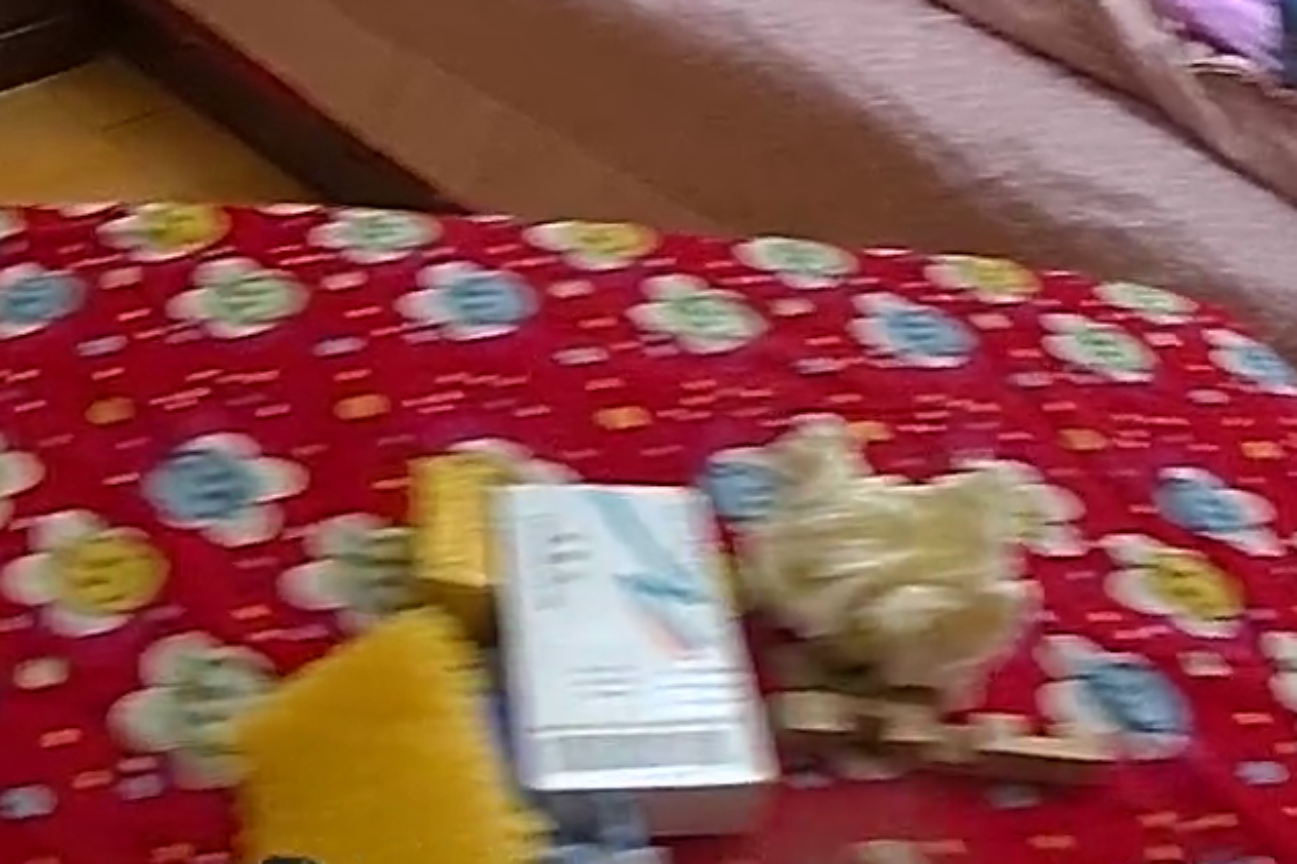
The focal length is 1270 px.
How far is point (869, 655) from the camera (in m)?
0.290
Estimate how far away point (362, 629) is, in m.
0.280
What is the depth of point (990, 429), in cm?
39.0
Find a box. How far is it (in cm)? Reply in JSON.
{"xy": [616, 624], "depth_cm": 27.5}
